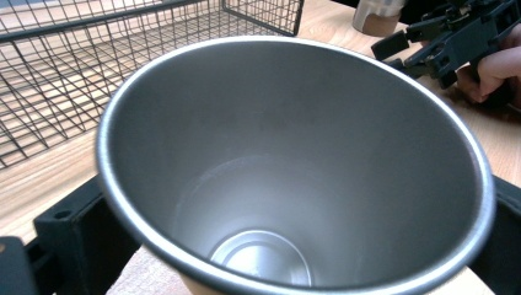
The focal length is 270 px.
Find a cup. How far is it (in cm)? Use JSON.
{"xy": [295, 160], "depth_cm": 12.2}
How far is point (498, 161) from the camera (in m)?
0.230
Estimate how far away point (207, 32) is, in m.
0.360
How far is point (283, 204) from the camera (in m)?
0.138
